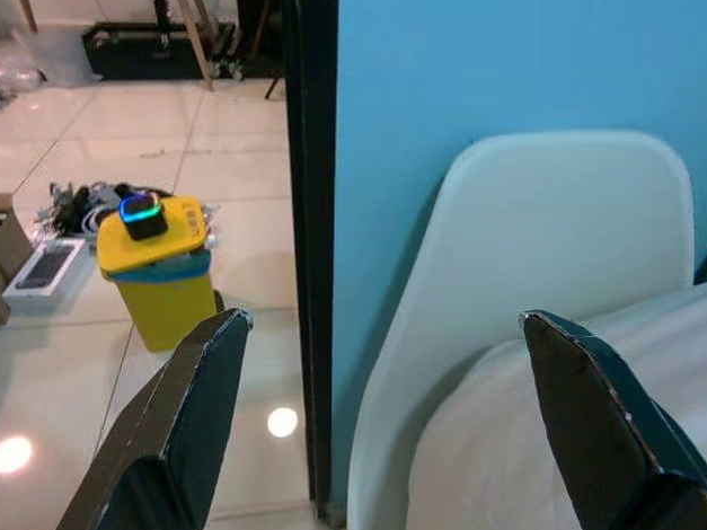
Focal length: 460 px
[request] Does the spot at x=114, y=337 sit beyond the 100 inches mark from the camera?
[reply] No
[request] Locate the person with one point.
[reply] No person in view, so I can't say.
